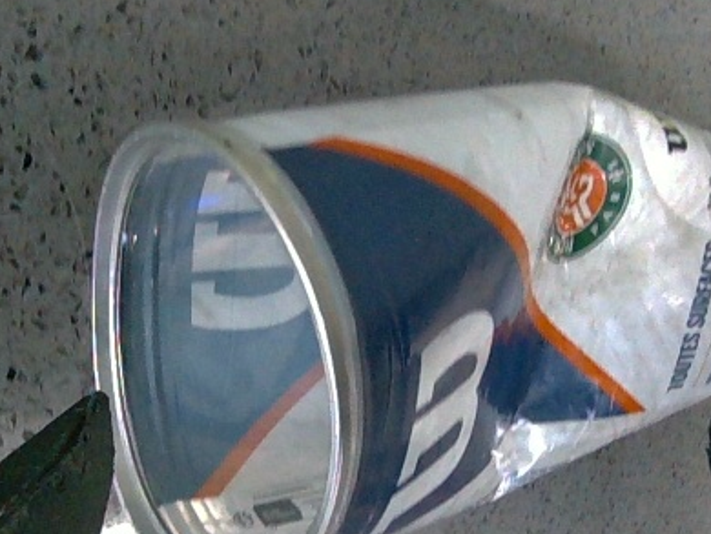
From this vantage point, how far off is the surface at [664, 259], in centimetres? 17.6 cm
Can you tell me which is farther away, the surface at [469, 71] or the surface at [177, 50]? the surface at [469, 71]
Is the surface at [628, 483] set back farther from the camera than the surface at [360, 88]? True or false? true
